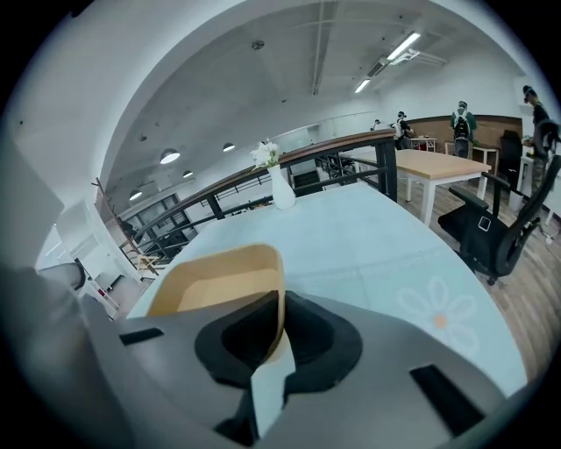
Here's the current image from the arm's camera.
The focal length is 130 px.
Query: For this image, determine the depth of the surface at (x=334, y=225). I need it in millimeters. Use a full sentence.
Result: The distance from the camera to the surface at (x=334, y=225) is 380 millimeters.
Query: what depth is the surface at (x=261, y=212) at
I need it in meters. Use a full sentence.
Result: The surface at (x=261, y=212) has a depth from the camera of 0.691 meters.
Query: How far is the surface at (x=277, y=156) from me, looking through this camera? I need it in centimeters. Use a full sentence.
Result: Relative to the camera, the surface at (x=277, y=156) sits at a depth of 52.0 centimeters.
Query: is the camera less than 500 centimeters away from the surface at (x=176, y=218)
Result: Nope.
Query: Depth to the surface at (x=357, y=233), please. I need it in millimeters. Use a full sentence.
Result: From the viewpoint of this photo, the surface at (x=357, y=233) is 316 millimeters away.
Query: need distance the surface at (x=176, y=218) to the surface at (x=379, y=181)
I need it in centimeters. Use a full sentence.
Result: The surface at (x=176, y=218) and the surface at (x=379, y=181) sit about 875.7 centimeters from each other.
